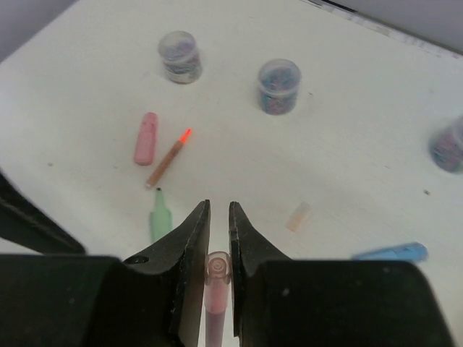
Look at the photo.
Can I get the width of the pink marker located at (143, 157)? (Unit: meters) 0.028 m or so.
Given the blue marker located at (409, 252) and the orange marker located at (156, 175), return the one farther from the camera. The orange marker is the farther one.
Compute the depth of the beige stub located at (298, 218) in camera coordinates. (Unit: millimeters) 361 mm from the camera.
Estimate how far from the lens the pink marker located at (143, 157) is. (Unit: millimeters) 403 mm or so.
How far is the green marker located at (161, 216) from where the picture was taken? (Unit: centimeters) Roughly 36.9 cm.
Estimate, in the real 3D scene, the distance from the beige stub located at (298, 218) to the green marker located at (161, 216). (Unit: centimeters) They're about 17.6 cm apart.
